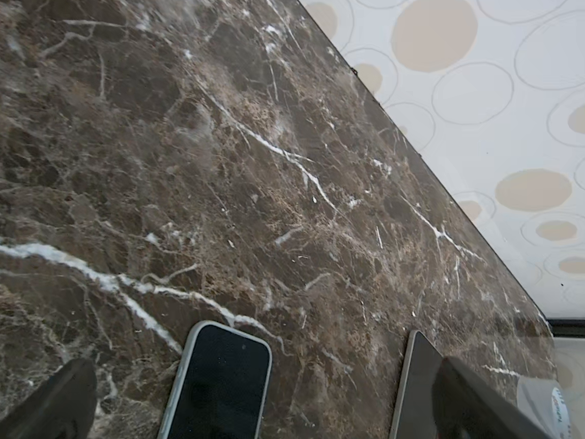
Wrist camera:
Determine how far the end effector tips are from the phone case at (193,333).
A. 0.164 m
B. 0.247 m
A.
